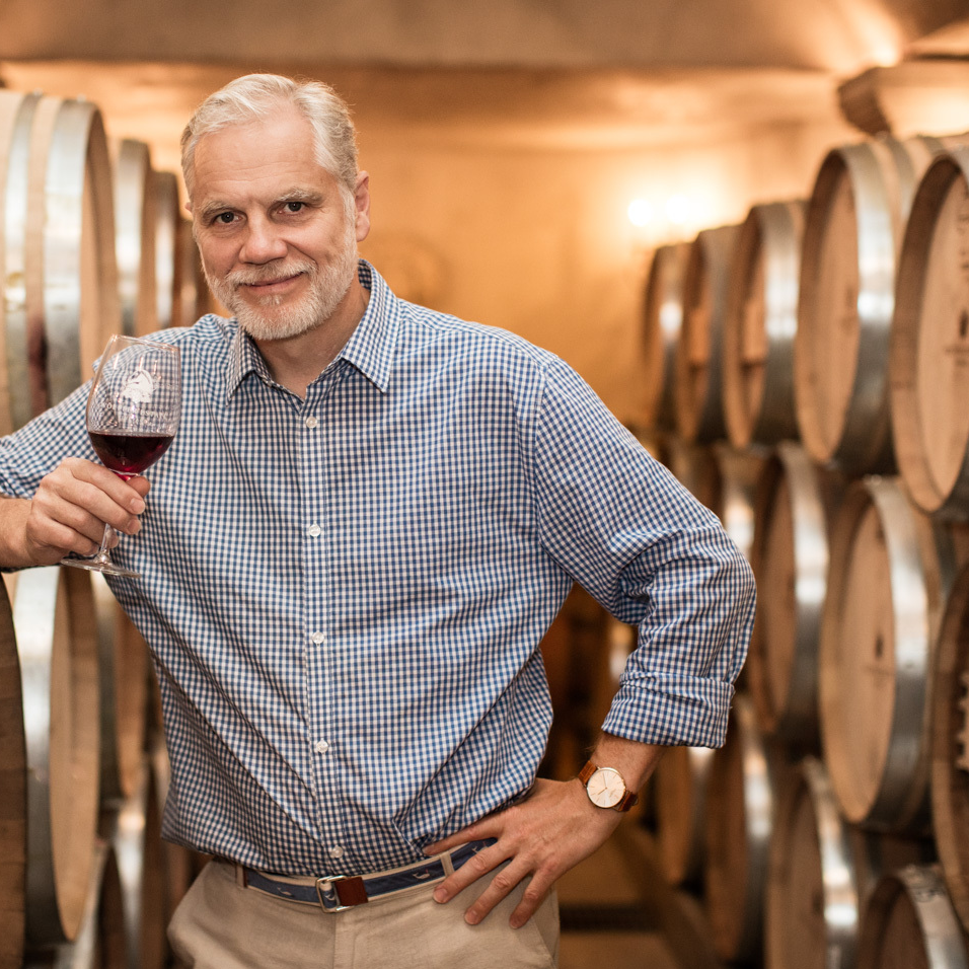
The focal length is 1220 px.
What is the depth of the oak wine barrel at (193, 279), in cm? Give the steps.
Opposite edges: (188, 219), (188, 326)
Physical size: about 37.9 cm
Size in the image = 326 - 219 = 107 px
Depth = focal length * physical size / size in the image = 1220 * 37.9 / 107 = 432.1 cm
